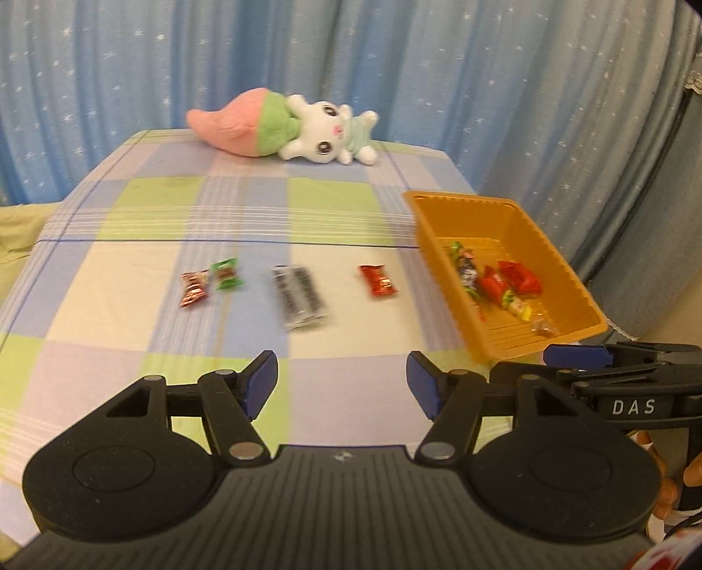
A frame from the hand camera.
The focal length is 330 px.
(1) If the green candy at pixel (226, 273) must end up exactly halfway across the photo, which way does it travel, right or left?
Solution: right
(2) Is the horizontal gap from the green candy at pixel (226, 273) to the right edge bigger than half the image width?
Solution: yes
